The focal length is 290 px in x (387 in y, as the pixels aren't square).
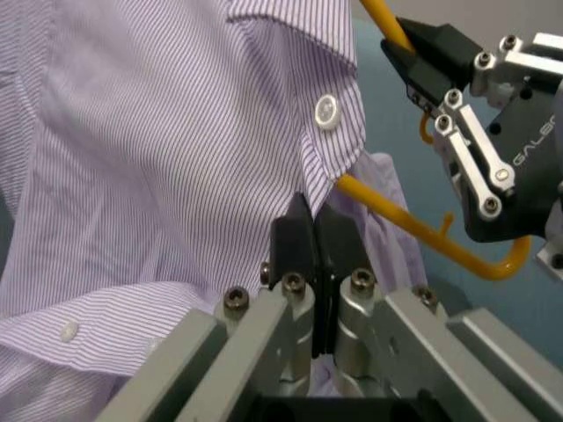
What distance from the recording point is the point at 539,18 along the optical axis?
581mm

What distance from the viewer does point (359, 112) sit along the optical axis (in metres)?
0.15

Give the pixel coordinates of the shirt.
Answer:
(158, 158)

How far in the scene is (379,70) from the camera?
1.755 ft
